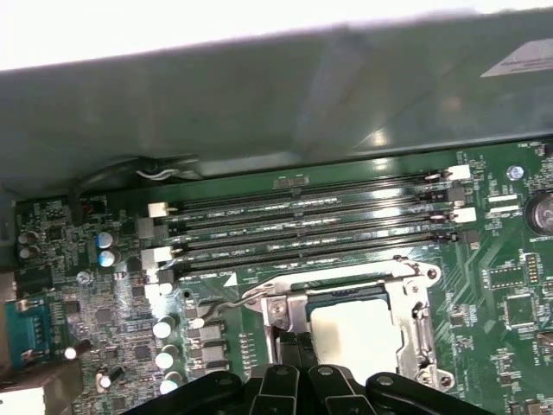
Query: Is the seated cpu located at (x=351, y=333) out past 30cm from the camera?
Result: no
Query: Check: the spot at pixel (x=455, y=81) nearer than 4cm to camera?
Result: no
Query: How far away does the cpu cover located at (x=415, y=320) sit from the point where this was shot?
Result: Approximately 17.0cm.
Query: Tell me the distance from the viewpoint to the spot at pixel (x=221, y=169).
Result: Estimated at 16.9cm.
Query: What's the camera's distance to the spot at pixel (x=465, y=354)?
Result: I'd estimate 17.7cm.
